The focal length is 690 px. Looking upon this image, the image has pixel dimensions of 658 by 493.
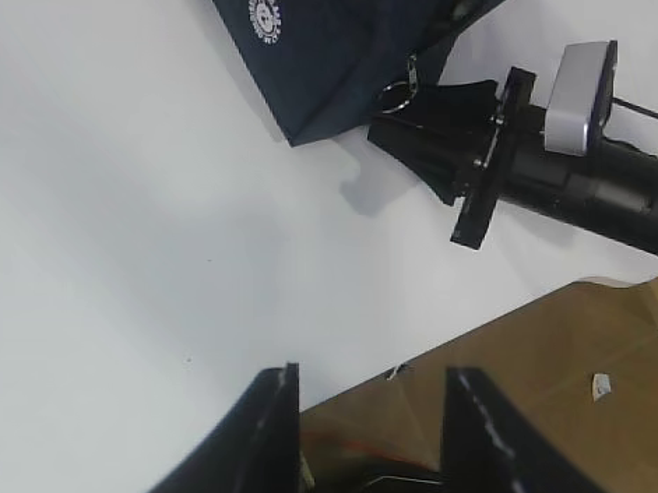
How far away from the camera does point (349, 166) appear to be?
0.503 meters

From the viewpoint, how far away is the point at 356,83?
0.409 metres

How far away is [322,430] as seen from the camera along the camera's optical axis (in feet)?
4.087

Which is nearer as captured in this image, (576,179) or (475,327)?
(576,179)

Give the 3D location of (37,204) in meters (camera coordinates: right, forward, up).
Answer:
(-0.182, 0.440, 0.026)

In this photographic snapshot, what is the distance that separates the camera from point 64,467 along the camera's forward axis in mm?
408

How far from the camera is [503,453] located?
3.43 inches

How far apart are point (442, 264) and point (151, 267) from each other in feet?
0.672

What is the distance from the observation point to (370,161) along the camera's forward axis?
50.9cm

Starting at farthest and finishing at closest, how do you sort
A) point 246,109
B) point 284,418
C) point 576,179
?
point 246,109, point 576,179, point 284,418

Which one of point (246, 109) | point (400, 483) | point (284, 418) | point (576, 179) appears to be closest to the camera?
point (284, 418)

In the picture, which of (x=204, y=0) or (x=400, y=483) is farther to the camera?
(x=400, y=483)

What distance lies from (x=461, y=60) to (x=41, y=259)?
346 mm

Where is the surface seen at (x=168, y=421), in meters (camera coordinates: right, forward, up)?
(-0.098, 0.428, -0.107)

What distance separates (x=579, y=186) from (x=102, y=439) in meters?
0.309

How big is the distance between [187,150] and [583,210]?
261mm

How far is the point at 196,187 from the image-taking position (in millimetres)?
469

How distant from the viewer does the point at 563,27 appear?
23.33 inches

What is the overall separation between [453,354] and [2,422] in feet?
3.380

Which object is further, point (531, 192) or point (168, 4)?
point (168, 4)

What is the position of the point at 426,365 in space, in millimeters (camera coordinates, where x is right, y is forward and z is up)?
(189, 1322, -229)

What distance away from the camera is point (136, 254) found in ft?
1.470

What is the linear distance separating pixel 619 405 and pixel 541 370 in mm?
188
